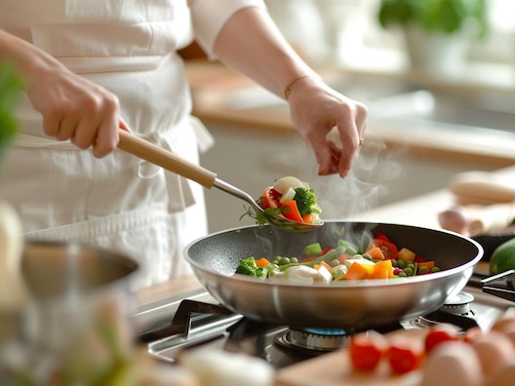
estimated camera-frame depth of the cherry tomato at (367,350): 115.0cm
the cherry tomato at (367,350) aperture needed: 2.8cm
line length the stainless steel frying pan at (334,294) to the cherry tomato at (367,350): 7.9cm
